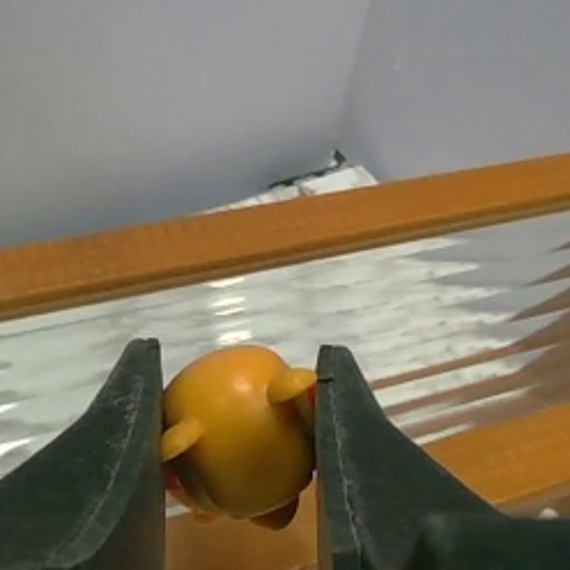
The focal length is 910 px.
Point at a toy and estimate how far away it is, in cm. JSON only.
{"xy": [237, 407], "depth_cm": 12.5}
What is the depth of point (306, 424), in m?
0.129
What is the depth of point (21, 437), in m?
0.206
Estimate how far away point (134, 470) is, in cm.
9.8
